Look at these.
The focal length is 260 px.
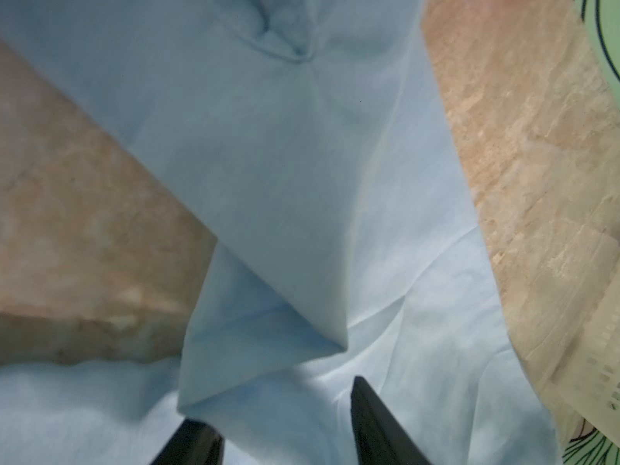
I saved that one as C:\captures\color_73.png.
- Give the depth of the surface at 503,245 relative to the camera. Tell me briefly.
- It's about 19.8 centimeters away.
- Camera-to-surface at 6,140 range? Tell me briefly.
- I'd estimate 5.9 centimeters.
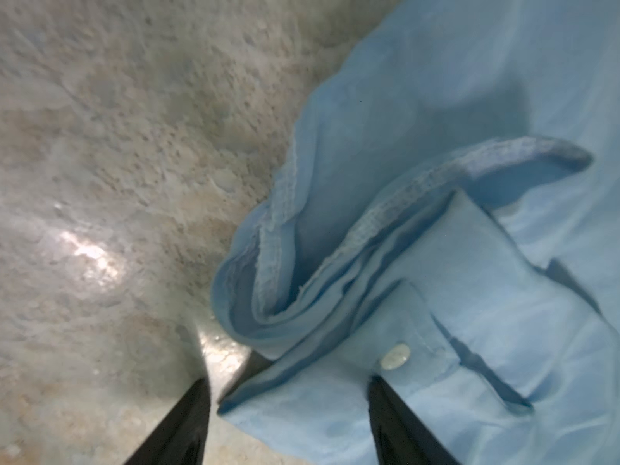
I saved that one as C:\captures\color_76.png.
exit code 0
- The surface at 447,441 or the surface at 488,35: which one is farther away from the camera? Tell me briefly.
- The surface at 447,441 is further.
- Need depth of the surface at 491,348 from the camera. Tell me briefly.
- It's about 10.4 centimeters away.
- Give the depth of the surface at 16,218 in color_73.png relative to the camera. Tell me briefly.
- Roughly 6.3 centimeters.
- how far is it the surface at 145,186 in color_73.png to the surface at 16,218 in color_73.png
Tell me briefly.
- I get 3.2 centimeters.
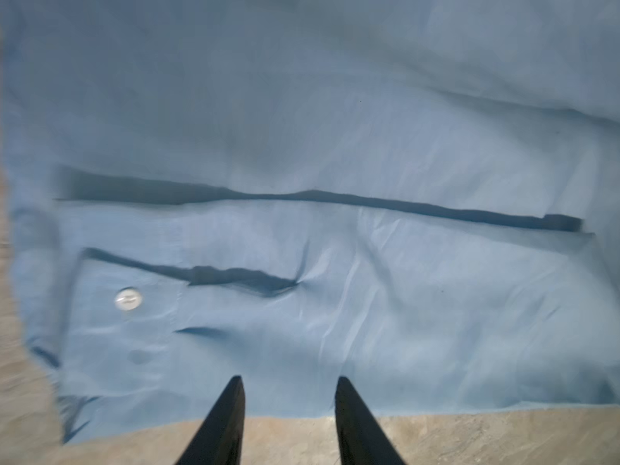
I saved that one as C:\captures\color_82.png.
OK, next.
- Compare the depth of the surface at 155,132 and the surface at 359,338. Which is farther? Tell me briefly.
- The surface at 359,338 is further away.
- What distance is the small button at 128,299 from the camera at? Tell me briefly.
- Roughly 14.6 centimeters.
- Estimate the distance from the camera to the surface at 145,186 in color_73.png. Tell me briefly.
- Its depth is about 7.7 centimeters.
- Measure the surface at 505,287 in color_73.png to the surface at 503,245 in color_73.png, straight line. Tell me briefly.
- I'd say 3.9 centimeters.
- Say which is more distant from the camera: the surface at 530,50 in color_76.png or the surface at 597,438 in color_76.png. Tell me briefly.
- The surface at 597,438 in color_76.png, by depth.
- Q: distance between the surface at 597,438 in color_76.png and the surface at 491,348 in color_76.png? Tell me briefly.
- My estimate is 10.6 centimeters.
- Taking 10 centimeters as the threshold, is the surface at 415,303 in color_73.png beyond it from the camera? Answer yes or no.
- Yes.
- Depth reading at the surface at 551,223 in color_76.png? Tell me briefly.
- Depth: 8.8 centimeters.
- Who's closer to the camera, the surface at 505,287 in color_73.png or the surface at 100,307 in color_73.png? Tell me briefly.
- Closer: the surface at 100,307 in color_73.png
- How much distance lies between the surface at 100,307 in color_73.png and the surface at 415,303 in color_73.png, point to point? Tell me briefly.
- About 15.7 centimeters.
